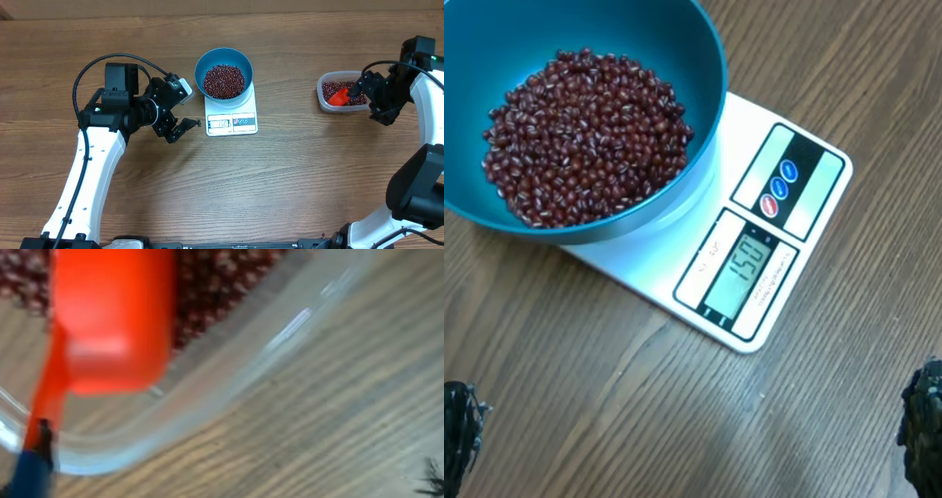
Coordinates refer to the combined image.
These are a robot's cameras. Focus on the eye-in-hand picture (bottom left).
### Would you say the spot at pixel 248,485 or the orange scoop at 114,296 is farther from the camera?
The spot at pixel 248,485

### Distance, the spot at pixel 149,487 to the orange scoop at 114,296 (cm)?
Around 15.0 cm

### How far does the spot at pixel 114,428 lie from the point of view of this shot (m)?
Around 0.252 m

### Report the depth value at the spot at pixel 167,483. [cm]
Around 25.9 cm

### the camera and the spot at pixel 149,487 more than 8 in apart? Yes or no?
Yes

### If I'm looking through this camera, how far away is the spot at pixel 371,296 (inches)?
Around 7.3 in

